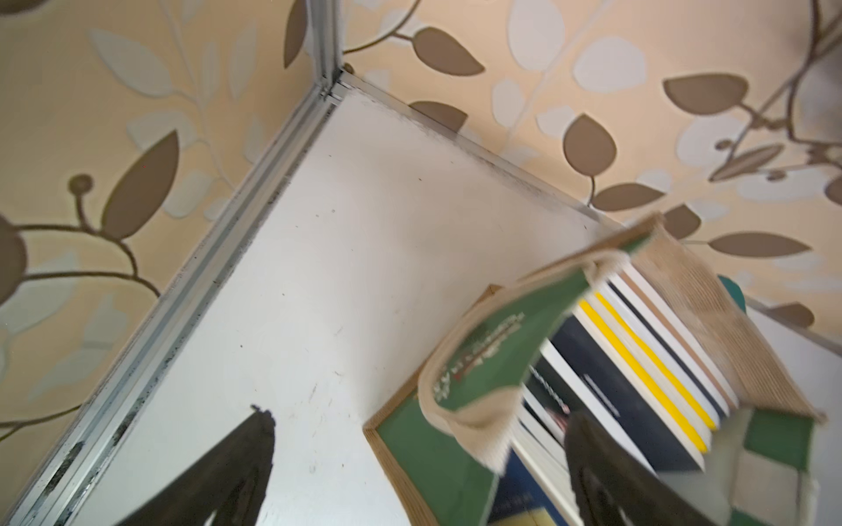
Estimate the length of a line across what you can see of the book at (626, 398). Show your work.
True size ≈ 3.0 cm
Opposite edges: (612, 411), (643, 385)
Size in pixels = √((643 − 612)² + (411 − 385)²) = 40 px
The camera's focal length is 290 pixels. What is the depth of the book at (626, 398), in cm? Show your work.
Distance from the camera = focal length × true size ÷ size in pixels = 290 × 3.0 ÷ 40 = 21.8 cm
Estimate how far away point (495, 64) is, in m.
0.408
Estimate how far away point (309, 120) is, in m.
0.455
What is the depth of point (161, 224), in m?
0.320
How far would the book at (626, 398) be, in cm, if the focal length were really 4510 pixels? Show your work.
Distance from the camera = focal length × true size ÷ size in pixels = 4510 × 3.0 ÷ 40 = 338.2 cm
